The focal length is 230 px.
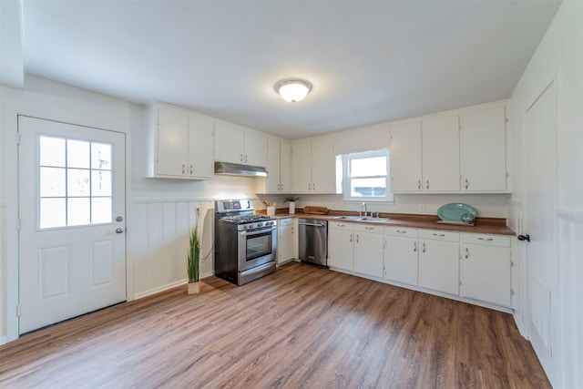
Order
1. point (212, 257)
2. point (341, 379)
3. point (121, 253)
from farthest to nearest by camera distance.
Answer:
point (212, 257) > point (121, 253) > point (341, 379)

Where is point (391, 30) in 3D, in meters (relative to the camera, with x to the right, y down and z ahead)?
(0.69, -1.13, 1.56)

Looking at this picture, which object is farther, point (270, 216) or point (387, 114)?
point (270, 216)

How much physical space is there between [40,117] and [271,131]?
2.88 m

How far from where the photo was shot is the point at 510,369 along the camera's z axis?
5.56ft

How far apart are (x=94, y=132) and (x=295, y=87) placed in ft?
7.58

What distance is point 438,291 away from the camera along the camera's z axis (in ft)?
9.59

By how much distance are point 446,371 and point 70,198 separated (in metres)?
3.79

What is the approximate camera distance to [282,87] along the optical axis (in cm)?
228

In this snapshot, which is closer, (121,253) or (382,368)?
(382,368)

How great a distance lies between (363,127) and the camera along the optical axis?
152 inches

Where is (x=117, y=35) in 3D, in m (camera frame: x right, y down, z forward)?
(-1.23, -1.13, 1.62)

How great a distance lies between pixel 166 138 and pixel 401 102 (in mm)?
2983

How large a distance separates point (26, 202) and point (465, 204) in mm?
5096

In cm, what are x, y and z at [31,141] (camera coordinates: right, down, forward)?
(-248, -50, 216)

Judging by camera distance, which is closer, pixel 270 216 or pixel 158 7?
pixel 158 7

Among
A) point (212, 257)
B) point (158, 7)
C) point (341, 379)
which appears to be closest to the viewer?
point (158, 7)

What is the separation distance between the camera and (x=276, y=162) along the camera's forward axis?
446 centimetres

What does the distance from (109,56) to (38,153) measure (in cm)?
126

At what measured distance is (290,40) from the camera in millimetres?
1663

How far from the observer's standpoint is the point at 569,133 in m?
1.29

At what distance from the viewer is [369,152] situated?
13.6ft

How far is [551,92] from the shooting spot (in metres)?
1.52
